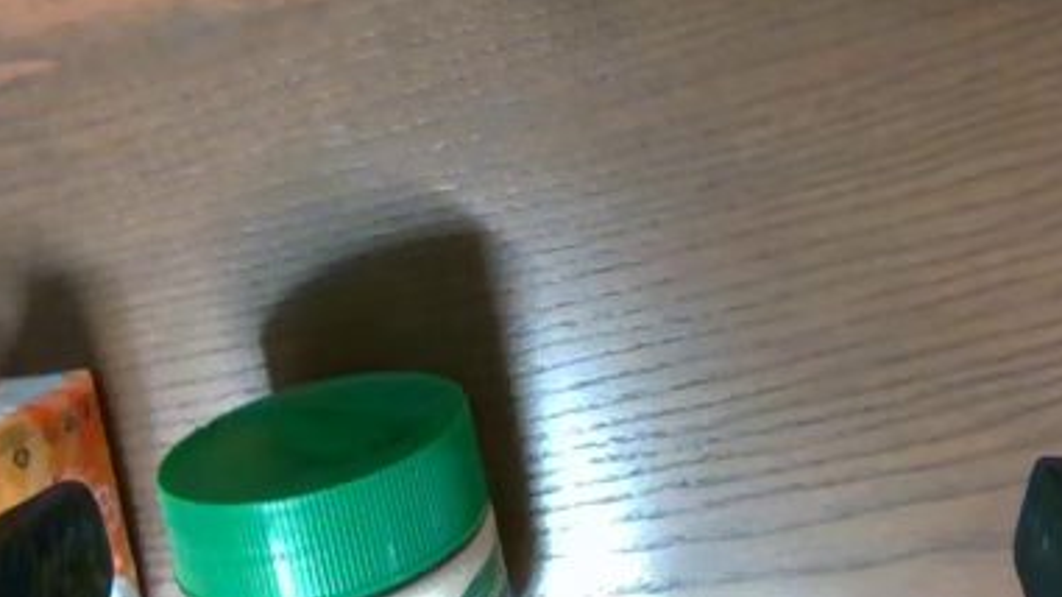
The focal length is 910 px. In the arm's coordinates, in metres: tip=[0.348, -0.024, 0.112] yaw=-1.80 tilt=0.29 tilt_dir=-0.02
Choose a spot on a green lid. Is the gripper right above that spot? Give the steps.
Green lid: at (324, 495)
Where the gripper would land: (578, 296)
Offset right in the picture ≈ -0.043 m
Offset up in the picture ≈ -0.023 m
Picture right, in the arm's axes = (cos(yaw), sin(yaw)) = (cos(-1.80), sin(-1.80)) = (-0.227, -0.974)
Picture up, in the arm's axes = (-sin(yaw), cos(yaw)) = (0.974, -0.227)
Move = offset right * picture right + offset up * picture up = -0.043 * (-0.227, -0.974) + (-0.023) * (0.974, -0.227) = (-0.013, 0.047) m
New position = tip + move = (0.348, -0.024) + (-0.013, 0.047) = (0.335, 0.023) m
Length of the move = sqrt((-0.013)^2 + 0.047^2) = 0.049 m
Lined up (within 0.02 m)? 0.049 >= 0.02, so no
